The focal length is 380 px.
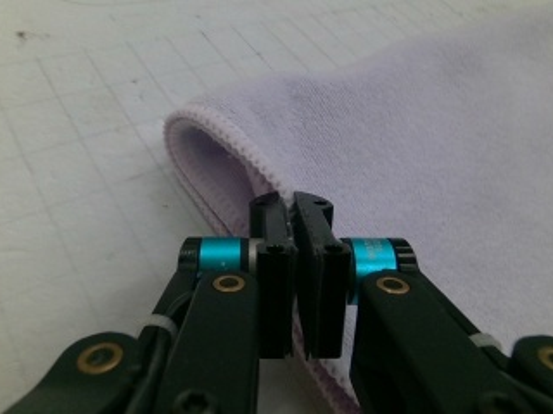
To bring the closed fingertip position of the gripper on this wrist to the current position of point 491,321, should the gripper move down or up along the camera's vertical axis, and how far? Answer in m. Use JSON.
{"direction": "down", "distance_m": 0.030}

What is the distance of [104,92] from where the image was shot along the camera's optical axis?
5.82 inches

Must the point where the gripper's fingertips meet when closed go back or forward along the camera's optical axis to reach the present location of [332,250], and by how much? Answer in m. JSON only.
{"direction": "back", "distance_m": 0.034}

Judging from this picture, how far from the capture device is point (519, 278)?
150 millimetres

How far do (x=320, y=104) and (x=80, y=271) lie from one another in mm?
118

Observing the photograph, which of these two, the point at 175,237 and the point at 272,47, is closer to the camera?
the point at 175,237

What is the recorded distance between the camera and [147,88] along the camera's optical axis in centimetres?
15.6

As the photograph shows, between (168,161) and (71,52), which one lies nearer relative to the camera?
(168,161)

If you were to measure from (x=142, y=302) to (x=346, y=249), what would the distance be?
0.207ft

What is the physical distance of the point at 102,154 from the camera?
0.131m

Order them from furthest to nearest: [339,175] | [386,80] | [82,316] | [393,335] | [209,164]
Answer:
[386,80]
[339,175]
[209,164]
[82,316]
[393,335]

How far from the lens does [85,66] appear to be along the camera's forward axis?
0.153 meters

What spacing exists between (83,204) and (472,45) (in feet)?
0.782

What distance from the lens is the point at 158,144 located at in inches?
5.55

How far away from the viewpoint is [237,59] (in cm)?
18.5

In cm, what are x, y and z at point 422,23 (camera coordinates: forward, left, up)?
(27.0, -10.2, 13.0)

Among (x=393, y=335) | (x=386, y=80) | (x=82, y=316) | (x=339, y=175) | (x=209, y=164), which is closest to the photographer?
(x=393, y=335)

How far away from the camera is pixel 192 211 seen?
0.381 feet

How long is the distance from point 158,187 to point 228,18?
0.407ft

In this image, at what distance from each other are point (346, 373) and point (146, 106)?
4.85 inches

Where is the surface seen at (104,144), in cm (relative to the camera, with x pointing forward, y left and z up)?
(13.4, 6.3, 2.3)

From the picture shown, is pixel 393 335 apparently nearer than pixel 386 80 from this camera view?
Yes

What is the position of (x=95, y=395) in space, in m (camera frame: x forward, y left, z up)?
(0.048, 0.024, -0.025)

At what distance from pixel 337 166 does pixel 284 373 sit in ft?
0.282

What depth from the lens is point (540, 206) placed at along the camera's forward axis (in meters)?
0.185

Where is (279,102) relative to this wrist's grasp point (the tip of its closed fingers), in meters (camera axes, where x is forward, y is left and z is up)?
(0.040, 0.001, 0.050)

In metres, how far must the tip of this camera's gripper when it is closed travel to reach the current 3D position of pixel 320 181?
0.037
